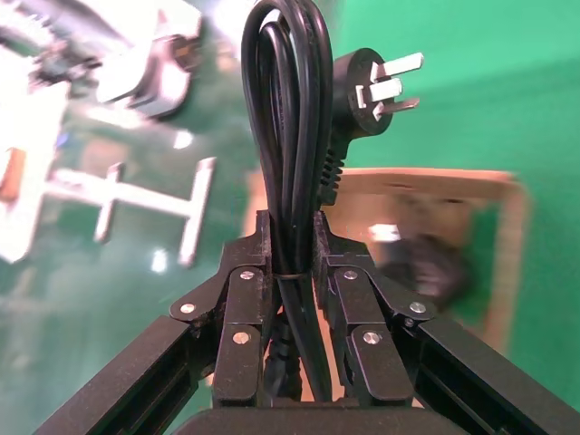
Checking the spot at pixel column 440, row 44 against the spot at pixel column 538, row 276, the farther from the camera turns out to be the spot at pixel column 440, row 44.
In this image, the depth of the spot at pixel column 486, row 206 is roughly 31 centimeters.
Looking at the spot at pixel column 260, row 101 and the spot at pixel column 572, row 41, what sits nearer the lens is the spot at pixel column 260, row 101.
